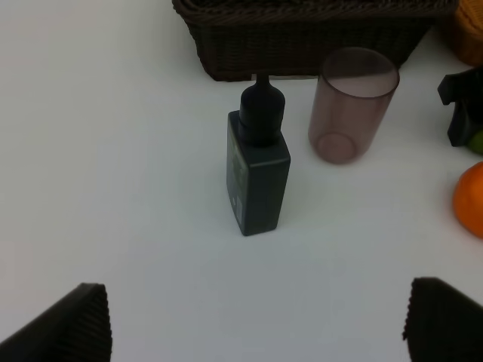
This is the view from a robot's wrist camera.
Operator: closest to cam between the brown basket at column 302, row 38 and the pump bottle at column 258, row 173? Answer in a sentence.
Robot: Of the brown basket at column 302, row 38 and the pump bottle at column 258, row 173, nearest the camera position is the pump bottle.
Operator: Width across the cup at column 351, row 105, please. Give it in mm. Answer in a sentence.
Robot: The span of the cup at column 351, row 105 from edge to edge is 66 mm.
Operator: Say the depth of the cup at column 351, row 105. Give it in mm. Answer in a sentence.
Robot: The range from the camera to the cup at column 351, row 105 is 390 mm.
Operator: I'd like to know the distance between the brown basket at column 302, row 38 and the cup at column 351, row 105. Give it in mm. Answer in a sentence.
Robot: The brown basket at column 302, row 38 and the cup at column 351, row 105 sit about 124 mm from each other.
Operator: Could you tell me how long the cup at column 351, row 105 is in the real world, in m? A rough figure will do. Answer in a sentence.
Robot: A ruler laid along the cup at column 351, row 105 would read about 0.11 m.
